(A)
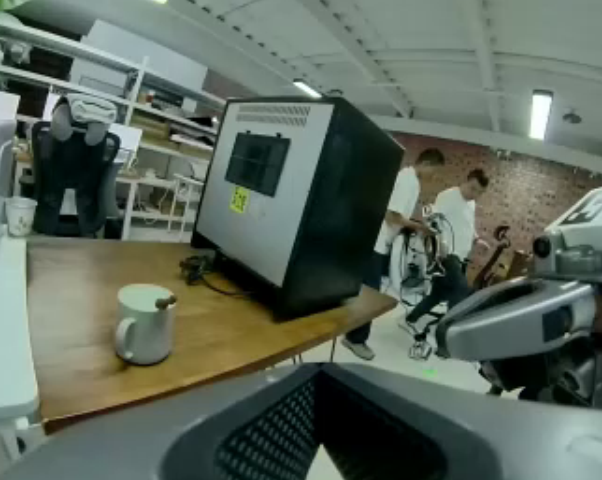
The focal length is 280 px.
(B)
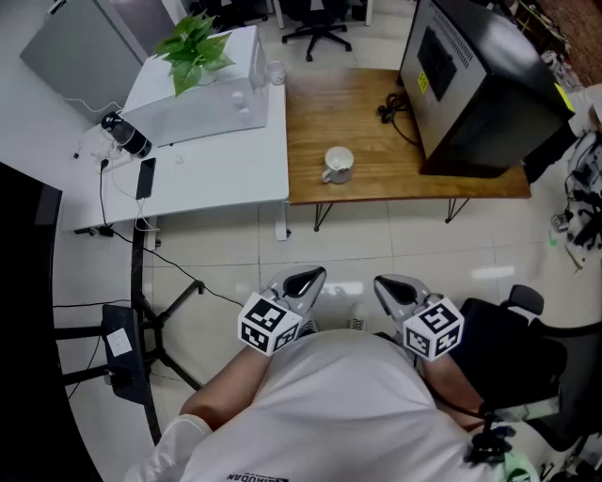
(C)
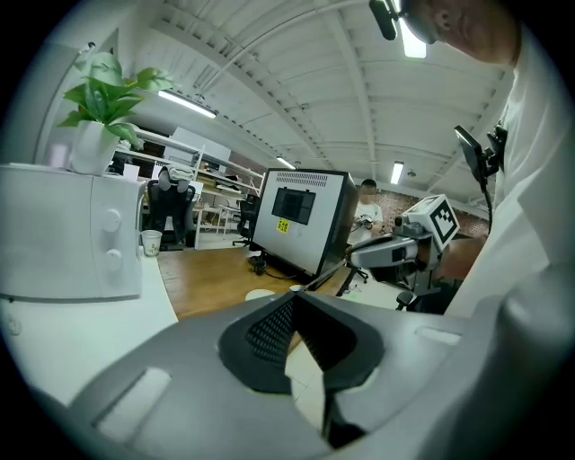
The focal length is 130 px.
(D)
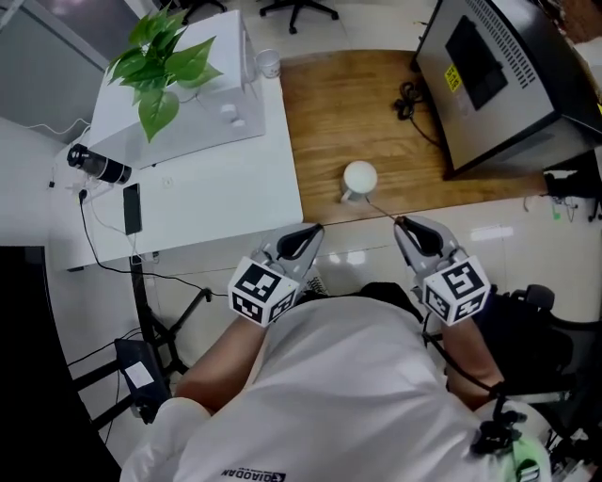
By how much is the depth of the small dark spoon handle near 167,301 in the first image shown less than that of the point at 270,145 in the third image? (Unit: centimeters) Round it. 350 centimeters
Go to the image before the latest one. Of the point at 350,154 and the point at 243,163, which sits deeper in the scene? the point at 243,163
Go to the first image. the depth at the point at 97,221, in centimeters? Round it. roughly 160 centimeters
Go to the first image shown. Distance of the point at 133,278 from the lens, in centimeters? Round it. roughly 59 centimeters
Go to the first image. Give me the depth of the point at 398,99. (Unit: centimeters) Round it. roughly 397 centimeters
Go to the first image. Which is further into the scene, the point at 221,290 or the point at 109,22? the point at 109,22
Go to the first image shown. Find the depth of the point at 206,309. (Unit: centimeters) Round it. roughly 58 centimeters
